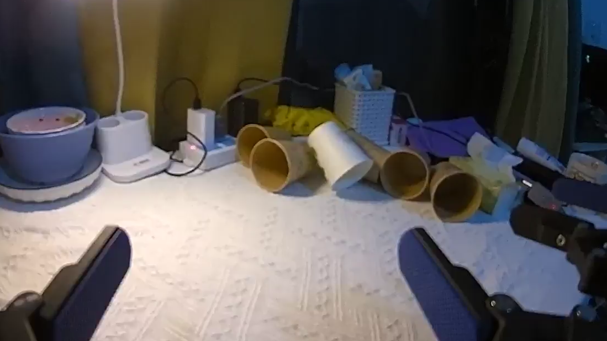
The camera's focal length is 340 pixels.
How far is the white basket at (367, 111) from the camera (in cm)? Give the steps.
Actual span ≈ 11.9 cm
Edge pixels: (333, 108), (391, 116)
Span in the image = √((391 - 333)² + (116 - 108)²) = 59 px
Depth = focal length · actual span / span in the image = 340 · 11.9 / 59 = 68.6 cm
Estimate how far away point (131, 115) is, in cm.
51.4
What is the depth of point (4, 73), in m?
0.42
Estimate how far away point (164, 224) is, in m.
0.37
